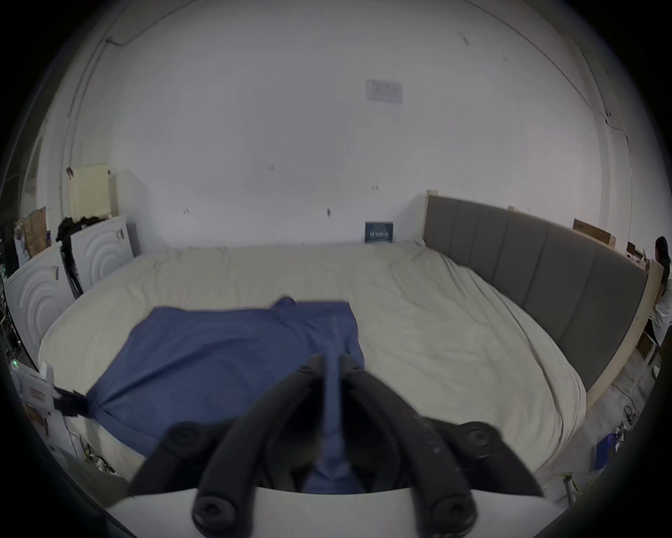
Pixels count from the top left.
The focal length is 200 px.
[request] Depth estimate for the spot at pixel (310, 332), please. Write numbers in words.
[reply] four hundred thirty-seven millimetres
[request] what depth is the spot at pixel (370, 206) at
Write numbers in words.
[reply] one thousand one hundred thirty-nine millimetres
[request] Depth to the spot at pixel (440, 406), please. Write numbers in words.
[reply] two hundred sixty millimetres
